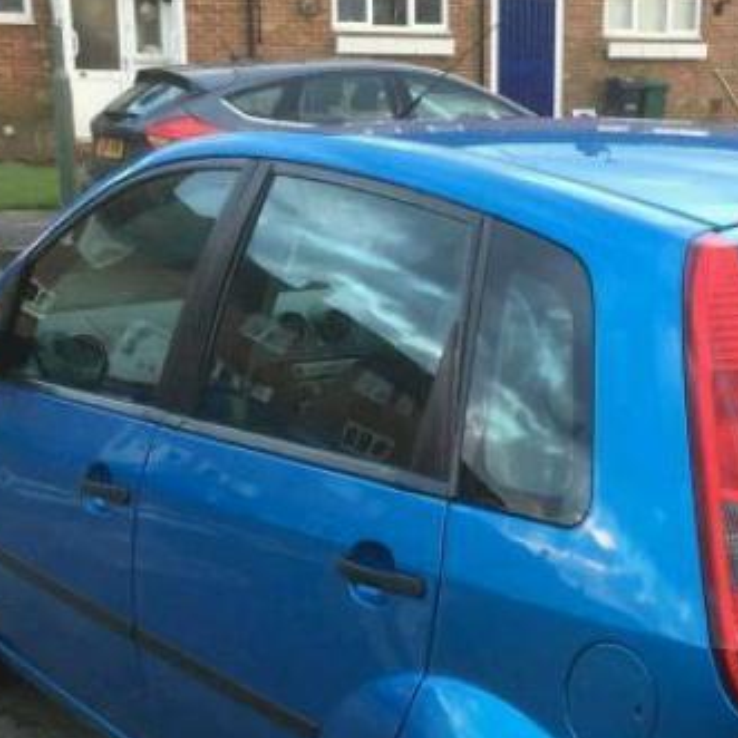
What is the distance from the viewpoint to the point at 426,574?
8.52 feet

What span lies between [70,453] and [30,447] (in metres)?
0.22

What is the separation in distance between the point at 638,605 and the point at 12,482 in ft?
6.89

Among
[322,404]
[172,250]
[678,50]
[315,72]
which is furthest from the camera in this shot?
[678,50]

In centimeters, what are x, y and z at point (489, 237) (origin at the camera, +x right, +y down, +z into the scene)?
(20, -21, 274)

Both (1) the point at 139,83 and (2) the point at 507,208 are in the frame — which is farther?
(1) the point at 139,83

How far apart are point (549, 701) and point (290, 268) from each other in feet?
3.83

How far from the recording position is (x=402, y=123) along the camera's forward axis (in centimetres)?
361

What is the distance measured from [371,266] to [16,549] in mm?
1422

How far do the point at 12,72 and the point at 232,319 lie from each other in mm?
19005

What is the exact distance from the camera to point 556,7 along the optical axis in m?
24.0

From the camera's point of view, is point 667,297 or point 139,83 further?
point 139,83

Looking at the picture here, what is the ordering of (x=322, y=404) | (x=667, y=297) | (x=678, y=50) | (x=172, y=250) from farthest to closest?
1. (x=678, y=50)
2. (x=172, y=250)
3. (x=322, y=404)
4. (x=667, y=297)

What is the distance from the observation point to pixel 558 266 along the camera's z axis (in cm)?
258

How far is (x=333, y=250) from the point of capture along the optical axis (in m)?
3.12

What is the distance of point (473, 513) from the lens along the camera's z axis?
2.55 meters

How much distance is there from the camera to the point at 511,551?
8.05ft

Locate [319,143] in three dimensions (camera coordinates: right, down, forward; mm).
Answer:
(-90, -432, 3327)

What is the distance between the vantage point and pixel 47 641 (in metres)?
3.94

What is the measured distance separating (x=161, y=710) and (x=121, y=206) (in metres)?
1.16

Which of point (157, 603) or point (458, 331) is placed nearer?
point (458, 331)

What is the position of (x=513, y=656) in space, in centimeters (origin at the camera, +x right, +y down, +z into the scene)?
(21, 42, 241)

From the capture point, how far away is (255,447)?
10.2ft
